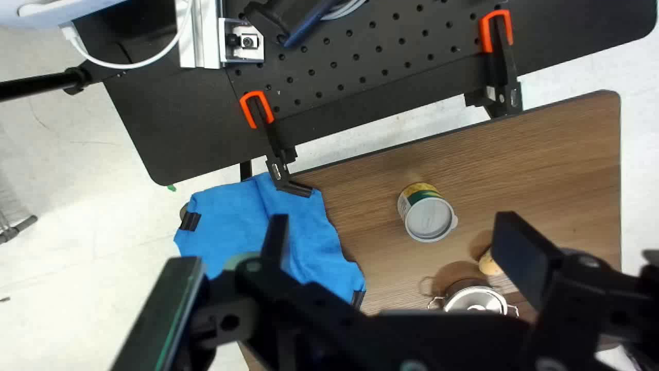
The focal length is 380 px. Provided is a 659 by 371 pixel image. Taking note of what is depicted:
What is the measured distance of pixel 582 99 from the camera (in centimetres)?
50.2

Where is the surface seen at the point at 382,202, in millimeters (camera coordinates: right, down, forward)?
(77, 22, 555)

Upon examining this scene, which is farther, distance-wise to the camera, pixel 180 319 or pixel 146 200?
pixel 146 200

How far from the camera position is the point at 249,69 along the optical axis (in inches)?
16.78

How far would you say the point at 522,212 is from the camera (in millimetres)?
559

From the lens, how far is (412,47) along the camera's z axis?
1.368 feet

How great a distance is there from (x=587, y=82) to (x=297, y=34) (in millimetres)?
1233

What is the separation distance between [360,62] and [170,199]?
117.7cm

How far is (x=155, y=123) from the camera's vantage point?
455mm

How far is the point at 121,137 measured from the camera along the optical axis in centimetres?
131.6

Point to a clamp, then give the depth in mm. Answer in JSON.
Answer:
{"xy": [275, 155], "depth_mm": 436}

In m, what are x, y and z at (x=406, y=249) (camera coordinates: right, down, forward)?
(0.117, 0.095, 0.581)

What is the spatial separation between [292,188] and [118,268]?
1.29 meters

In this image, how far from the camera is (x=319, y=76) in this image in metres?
0.43

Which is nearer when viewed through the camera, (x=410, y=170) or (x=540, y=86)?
(x=410, y=170)

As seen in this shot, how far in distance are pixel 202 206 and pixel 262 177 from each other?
0.342ft

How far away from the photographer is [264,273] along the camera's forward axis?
4.33 inches

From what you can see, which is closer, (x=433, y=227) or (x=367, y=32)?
(x=367, y=32)
